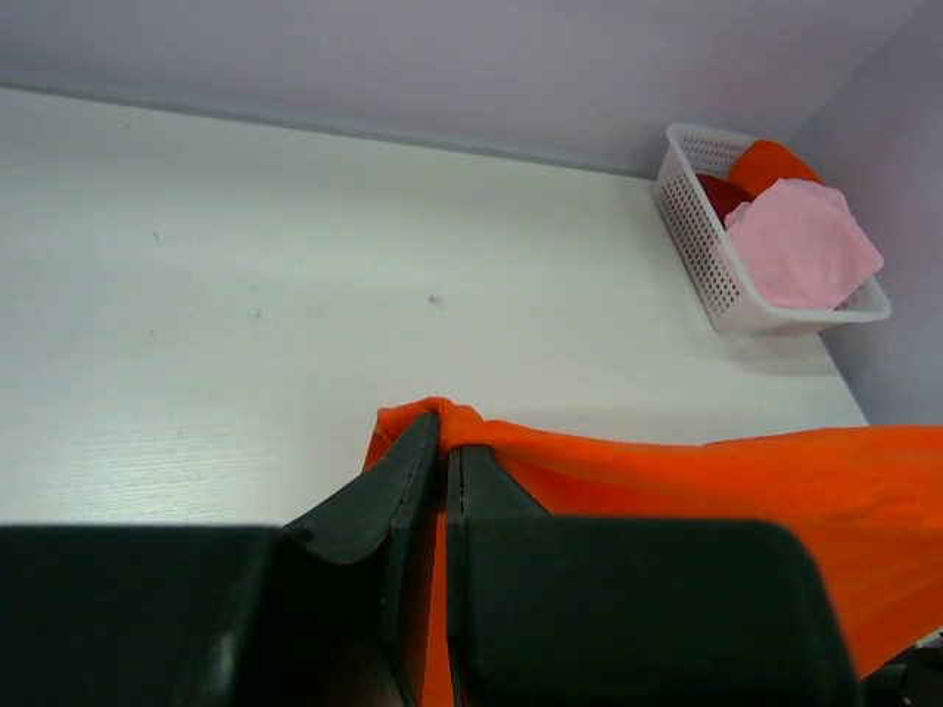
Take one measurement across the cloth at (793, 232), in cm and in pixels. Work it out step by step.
Actual size: about 18.1 cm
Edges: (766, 190), (839, 304)
Size in pixels = sqrt((839 - 766)^2 + (304 - 190)^2) = 135 px
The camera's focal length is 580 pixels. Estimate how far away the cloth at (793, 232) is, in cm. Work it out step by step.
Distance from the camera = focal length * actual size / size in pixels = 580 * 18.1 / 135 = 77.8 cm
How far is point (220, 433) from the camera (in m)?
0.50
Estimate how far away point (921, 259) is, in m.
0.79
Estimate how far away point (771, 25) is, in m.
0.77
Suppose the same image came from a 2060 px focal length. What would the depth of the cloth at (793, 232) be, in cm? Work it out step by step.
Distance from the camera = focal length * actual size / size in pixels = 2060 * 18.1 / 135 = 276.2 cm
